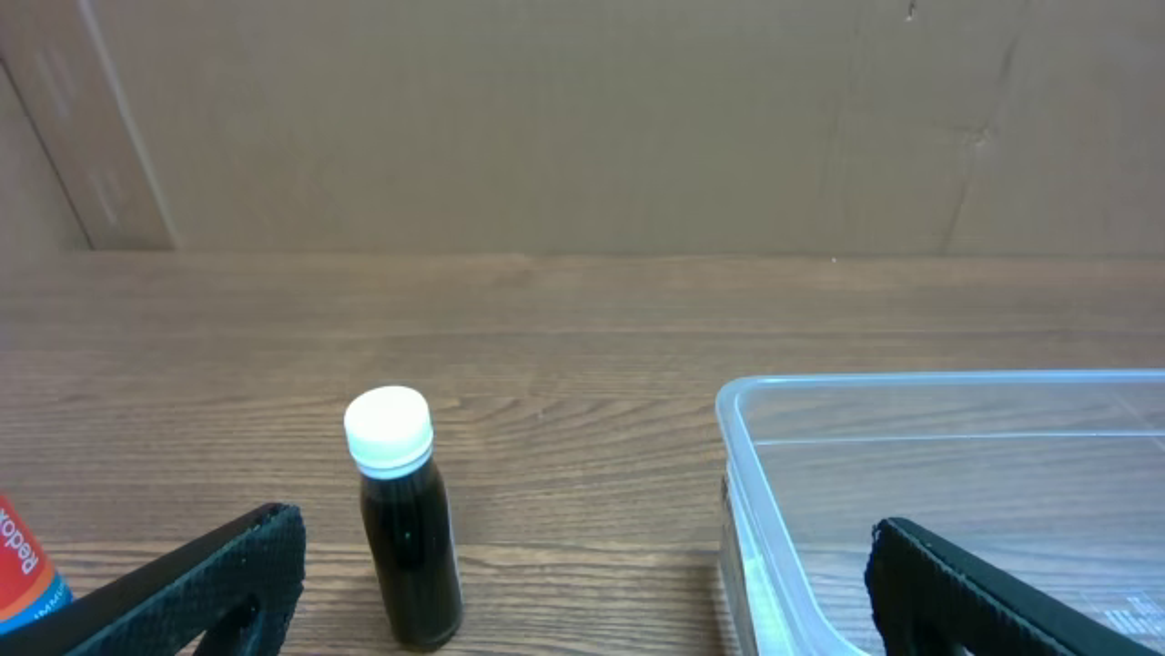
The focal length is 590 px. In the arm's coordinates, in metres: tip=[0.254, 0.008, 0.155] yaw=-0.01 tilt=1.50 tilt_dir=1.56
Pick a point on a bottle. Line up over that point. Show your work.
Bottle: at (386, 418)
Going straight down, the gripper lands: below the picture
Offset right in the picture ≈ -0.068 m
Offset up in the picture ≈ 0.098 m
Picture right, in the arm's axes = (cos(yaw), sin(yaw)) = (cos(-0.01), sin(-0.01)) = (1.000, -0.010)
Picture up, in the arm's axes = (-sin(yaw), cos(yaw)) = (0.010, 1.000)
Move = offset right × picture right + offset up × picture up = -0.068 × (1.000, -0.010) + 0.098 × (0.010, 1.000) = (-0.067, 0.099) m
New position = tip + move = (0.254, 0.008) + (-0.067, 0.099) = (0.187, 0.107) m
Distance to move = √((-0.067)² + 0.099²) = 0.120 m
Lined up before moving (within 0.02 m)? 0.120 ≥ 0.02, so no
